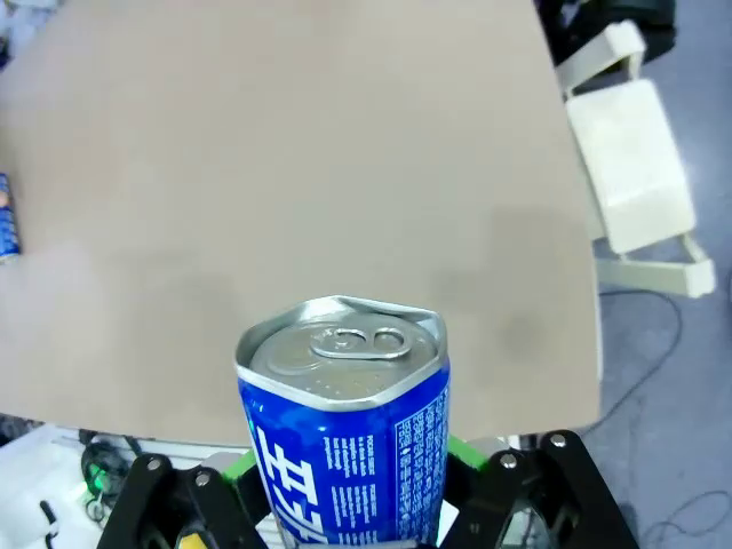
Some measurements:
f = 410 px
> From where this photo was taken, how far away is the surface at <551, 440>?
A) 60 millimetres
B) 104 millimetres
B
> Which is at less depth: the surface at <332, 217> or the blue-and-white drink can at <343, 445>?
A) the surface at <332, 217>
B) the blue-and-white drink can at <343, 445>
B
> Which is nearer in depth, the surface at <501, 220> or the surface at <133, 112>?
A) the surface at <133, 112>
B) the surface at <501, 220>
B
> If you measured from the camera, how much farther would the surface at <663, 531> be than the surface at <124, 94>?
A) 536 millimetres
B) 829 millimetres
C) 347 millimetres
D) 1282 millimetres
B
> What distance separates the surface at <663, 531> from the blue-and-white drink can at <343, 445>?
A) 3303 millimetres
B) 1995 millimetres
B
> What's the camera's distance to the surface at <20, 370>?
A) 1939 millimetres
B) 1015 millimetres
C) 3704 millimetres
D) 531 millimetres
D
